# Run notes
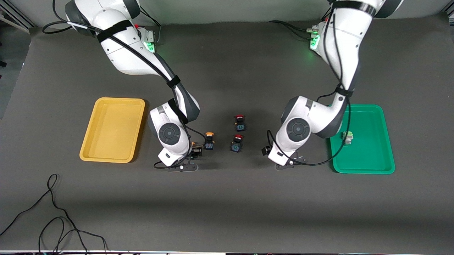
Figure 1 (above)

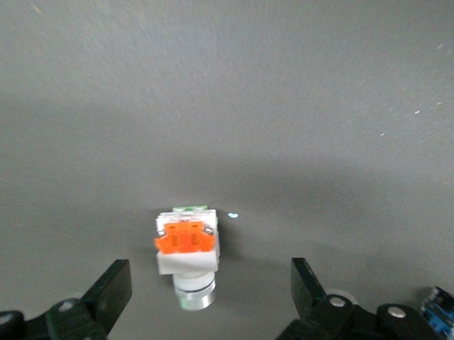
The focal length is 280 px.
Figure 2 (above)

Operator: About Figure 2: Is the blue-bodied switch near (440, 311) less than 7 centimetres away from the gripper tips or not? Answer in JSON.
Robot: {"value": false}
